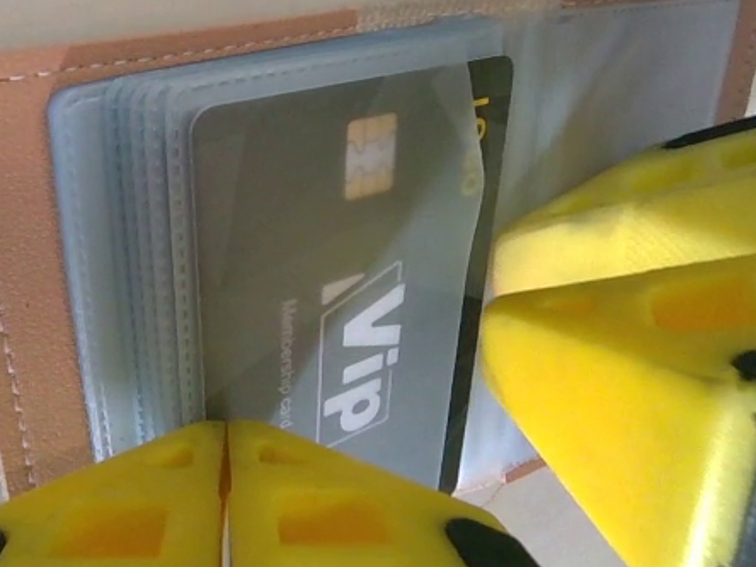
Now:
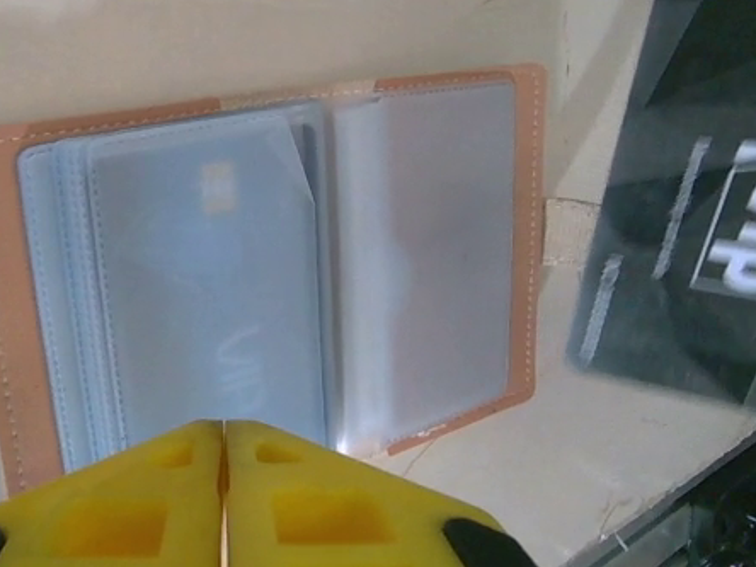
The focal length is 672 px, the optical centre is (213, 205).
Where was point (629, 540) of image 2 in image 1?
hidden
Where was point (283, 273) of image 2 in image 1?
[431, 278]
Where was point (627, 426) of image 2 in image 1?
hidden
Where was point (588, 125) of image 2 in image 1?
out of view
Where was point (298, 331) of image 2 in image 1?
[438, 354]
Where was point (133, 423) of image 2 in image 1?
hidden
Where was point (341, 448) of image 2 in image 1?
[462, 488]
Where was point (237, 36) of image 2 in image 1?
out of view
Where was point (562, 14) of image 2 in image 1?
out of view
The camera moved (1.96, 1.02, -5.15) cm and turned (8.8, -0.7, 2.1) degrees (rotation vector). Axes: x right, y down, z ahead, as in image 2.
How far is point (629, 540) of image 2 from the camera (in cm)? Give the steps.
In image 1: hidden, so can't triangulate
Estimated depth ≈ 28.2 cm
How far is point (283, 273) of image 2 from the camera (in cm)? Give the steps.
In image 1: (431, 278)
Lens distortion: small
Corrected for the turn = (431, 278) rotated by (-8.8, 0.7, -2.1) degrees = (451, 377)
Parallax in x = 451 - 283 = 168 px
Pixels from centre = 451 - 213 = 238 px
Depth = (focal length × move right - pixels from centre × move ahead) / parallax = (672 × 1.96 - 238 × (-5.15)) / 168 = (1317.12 - (-1225.7)) / 168 = 2542.82 / 168 = 15.1 cm
